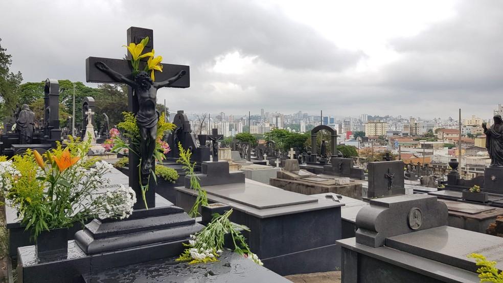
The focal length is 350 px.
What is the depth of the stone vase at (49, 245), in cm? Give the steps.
Edges: (51, 229), (51, 261)
Real size ≈ 28.9 cm
Size in pixels = 261 − 229 = 32 px
Distance from the camera = focal length × real size ÷ size in pixels = 350 × 28.9 ÷ 32 = 316.1 cm
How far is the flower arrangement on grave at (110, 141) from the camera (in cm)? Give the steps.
Edges: (117, 128), (105, 150)
Real size ≈ 28.5 cm
Size in pixels = √((117 − 105)² + (150 − 128)²) = 25 px
Distance from the camera = focal length × real size ÷ size in pixels = 350 × 28.5 ÷ 25 = 399.0 cm
